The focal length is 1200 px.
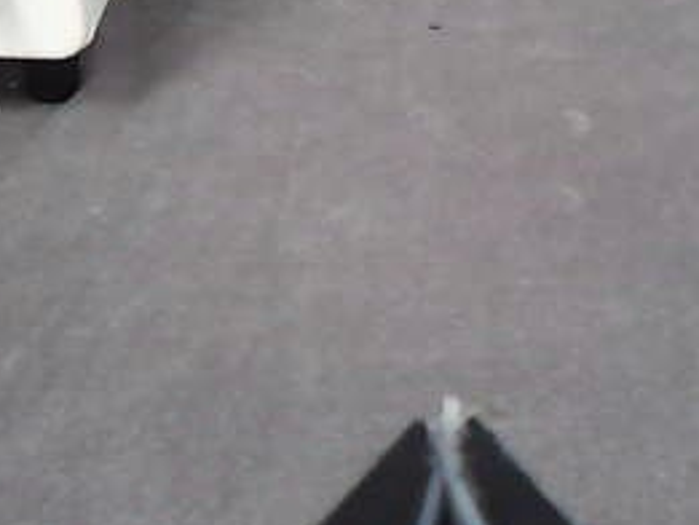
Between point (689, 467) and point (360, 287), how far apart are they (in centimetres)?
10.7

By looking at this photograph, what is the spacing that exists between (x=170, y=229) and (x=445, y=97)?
0.13 meters

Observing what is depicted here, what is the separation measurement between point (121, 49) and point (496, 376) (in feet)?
0.73

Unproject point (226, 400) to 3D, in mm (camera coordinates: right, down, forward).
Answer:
(-31, 35, 312)

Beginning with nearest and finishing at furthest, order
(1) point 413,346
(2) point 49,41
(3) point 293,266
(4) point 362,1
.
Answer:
(1) point 413,346 → (3) point 293,266 → (2) point 49,41 → (4) point 362,1

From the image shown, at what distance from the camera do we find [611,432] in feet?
1.00

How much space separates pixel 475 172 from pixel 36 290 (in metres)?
0.15

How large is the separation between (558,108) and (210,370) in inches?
7.30

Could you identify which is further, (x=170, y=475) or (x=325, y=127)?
(x=325, y=127)

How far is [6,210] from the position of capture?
1.237 ft

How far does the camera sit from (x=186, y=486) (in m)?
0.29

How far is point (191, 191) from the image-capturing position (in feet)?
1.27

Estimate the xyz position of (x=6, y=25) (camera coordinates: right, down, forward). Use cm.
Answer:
(-10.8, -7.6, 39.3)

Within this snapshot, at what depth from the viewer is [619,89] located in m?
0.45

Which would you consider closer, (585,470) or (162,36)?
(585,470)

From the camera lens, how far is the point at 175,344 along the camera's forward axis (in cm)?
32.9

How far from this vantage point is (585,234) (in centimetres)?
37.4

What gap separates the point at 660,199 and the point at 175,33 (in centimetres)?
20.5

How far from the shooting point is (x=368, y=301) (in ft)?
1.13

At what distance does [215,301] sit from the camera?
344mm

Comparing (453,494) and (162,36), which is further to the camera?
(162,36)

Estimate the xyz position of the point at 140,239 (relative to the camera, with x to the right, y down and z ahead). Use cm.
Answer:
(-6.2, -0.7, 36.7)

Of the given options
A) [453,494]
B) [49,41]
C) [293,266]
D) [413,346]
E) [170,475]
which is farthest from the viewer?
[49,41]
